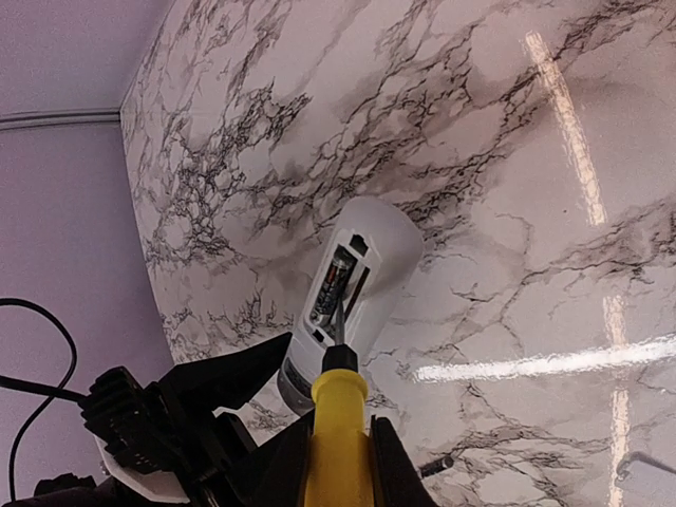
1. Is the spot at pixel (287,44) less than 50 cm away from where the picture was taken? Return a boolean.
true
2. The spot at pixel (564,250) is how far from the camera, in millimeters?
177
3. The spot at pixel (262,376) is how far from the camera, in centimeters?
22.4
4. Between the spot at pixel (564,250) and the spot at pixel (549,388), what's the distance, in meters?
0.089
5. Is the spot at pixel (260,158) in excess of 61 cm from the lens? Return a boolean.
false
